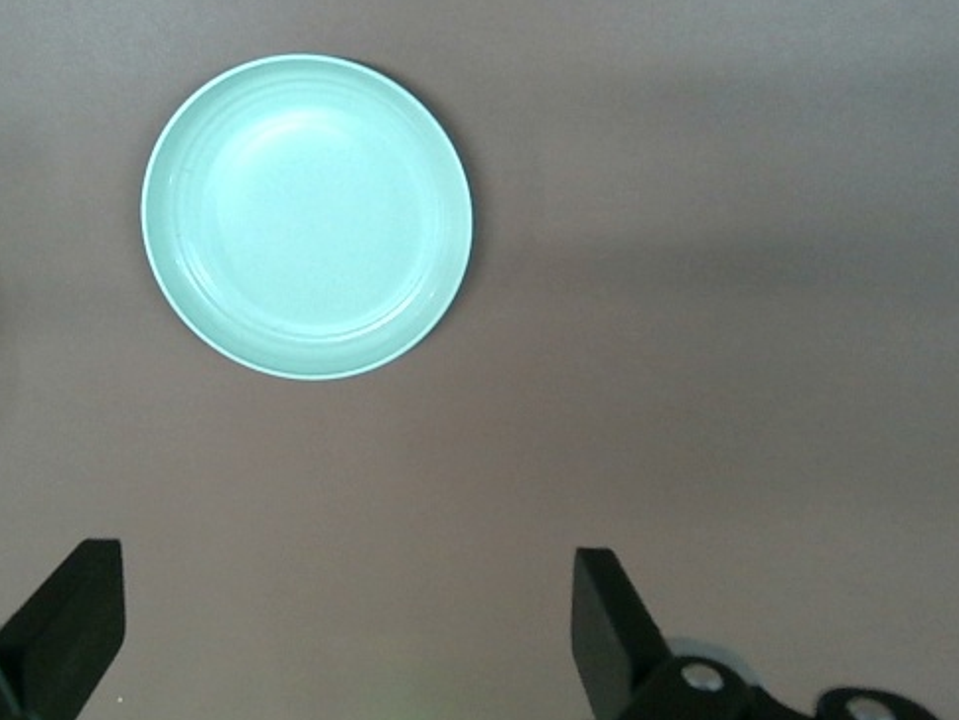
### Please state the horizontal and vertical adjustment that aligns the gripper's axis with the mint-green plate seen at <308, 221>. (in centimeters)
left by 4.5; up by 8.3

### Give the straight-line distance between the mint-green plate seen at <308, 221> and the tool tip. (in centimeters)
33.7

